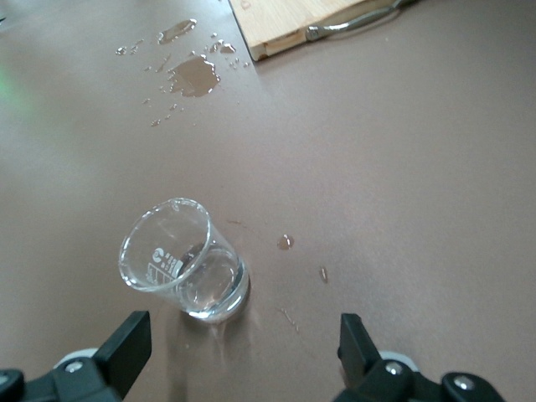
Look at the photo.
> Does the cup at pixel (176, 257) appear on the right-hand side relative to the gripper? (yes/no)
no
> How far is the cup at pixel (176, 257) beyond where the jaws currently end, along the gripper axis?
~3.7 centimeters
